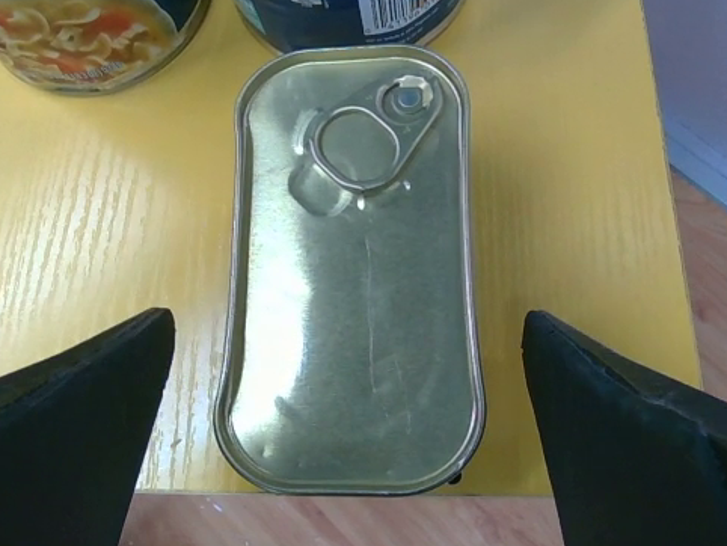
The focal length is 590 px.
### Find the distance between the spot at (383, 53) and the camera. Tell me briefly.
The spot at (383, 53) is at a depth of 13.9 centimetres.

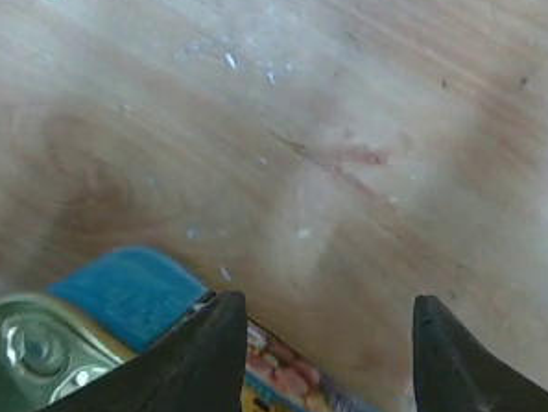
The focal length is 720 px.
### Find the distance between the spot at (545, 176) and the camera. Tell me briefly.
The spot at (545, 176) is at a depth of 16.2 centimetres.

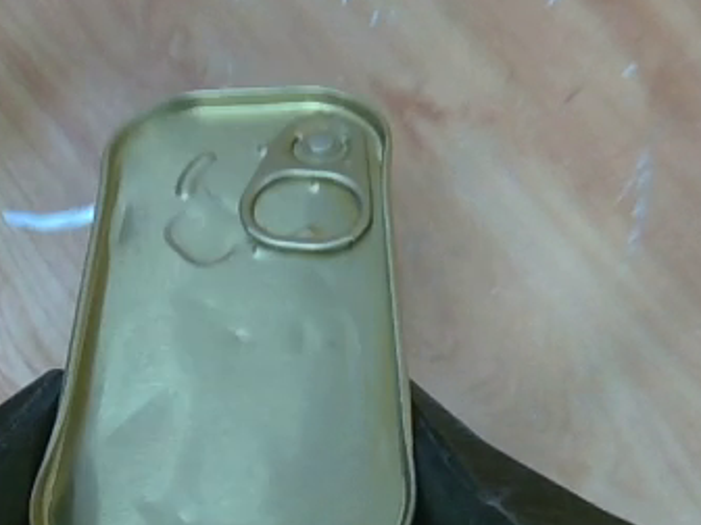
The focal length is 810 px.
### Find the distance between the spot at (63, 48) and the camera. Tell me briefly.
The spot at (63, 48) is at a depth of 22.1 centimetres.

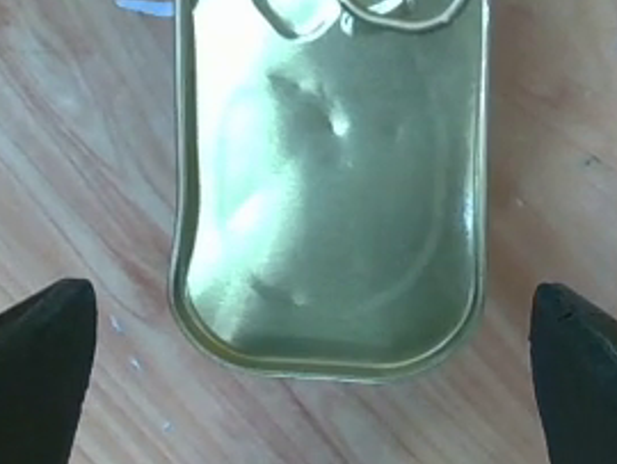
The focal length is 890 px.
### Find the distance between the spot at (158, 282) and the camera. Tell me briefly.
The spot at (158, 282) is at a depth of 21.1 centimetres.

